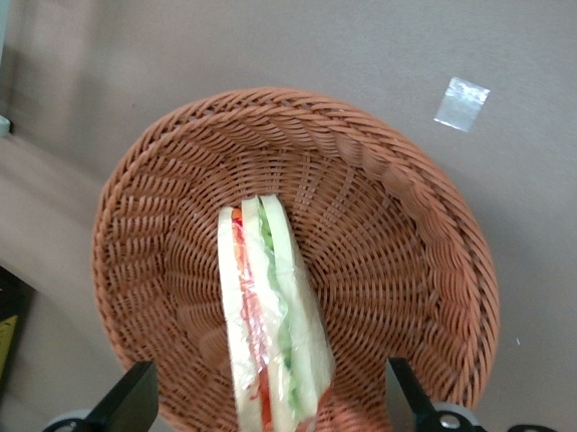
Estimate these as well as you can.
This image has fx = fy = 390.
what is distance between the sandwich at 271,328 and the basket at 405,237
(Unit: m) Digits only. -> 0.119
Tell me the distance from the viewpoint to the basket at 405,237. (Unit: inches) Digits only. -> 10.9
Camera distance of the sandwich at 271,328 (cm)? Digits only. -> 22.4
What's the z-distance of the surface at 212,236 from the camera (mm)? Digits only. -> 314
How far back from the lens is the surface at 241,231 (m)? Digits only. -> 0.266
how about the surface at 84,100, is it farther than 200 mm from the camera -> Yes.
